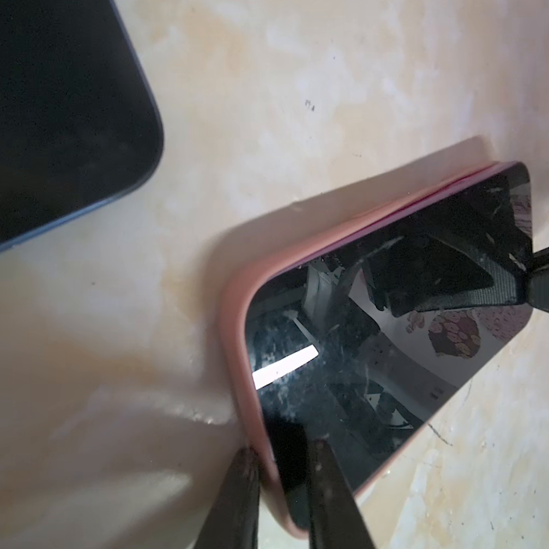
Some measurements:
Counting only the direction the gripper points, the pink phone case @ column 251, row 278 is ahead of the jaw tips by 1.6 cm.
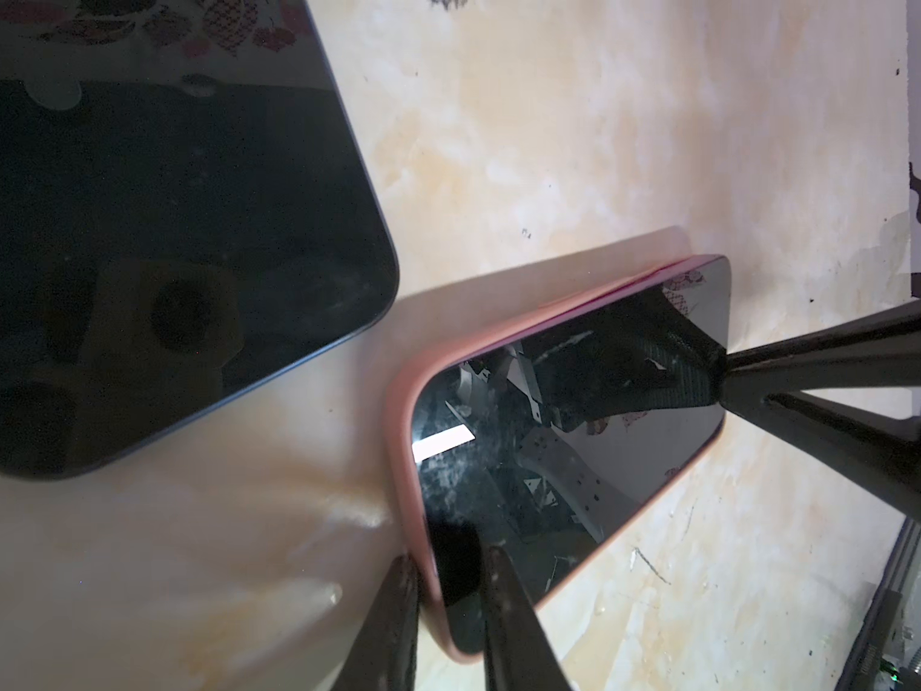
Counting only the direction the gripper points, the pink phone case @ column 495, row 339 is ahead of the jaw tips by 2.8 cm.
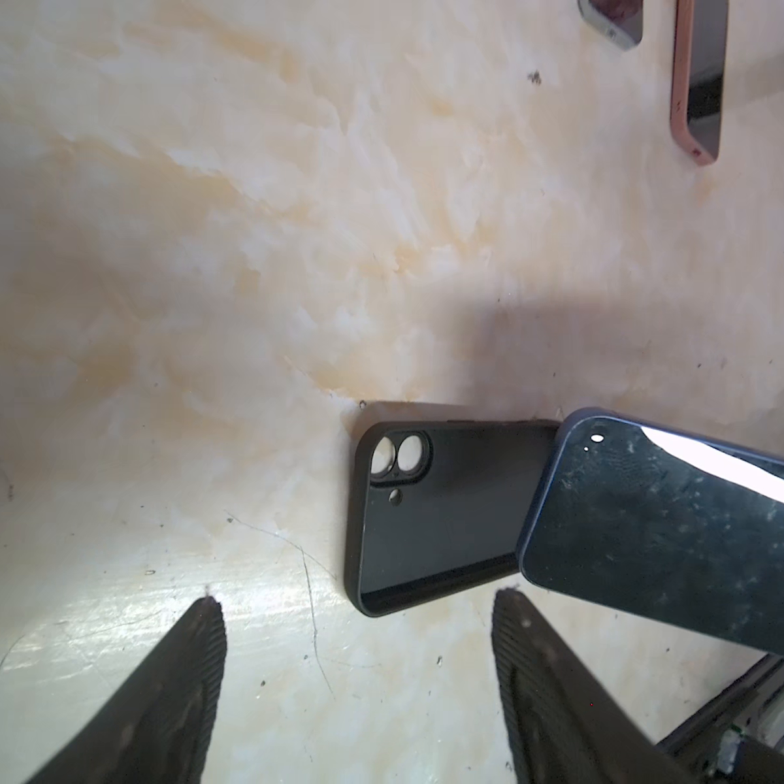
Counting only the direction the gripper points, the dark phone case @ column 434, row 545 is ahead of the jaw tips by 8.7 cm.
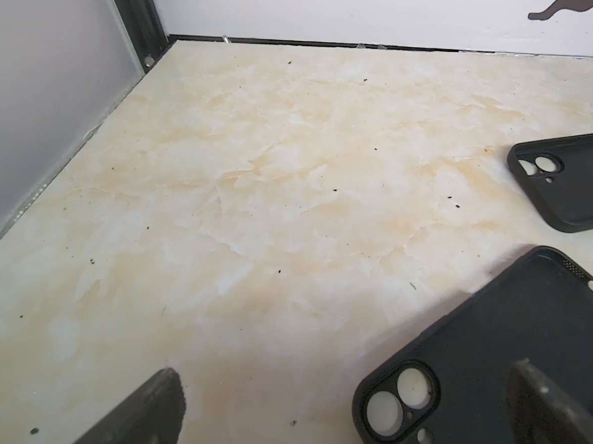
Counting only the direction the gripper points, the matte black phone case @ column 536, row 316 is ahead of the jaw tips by 7.1 cm.
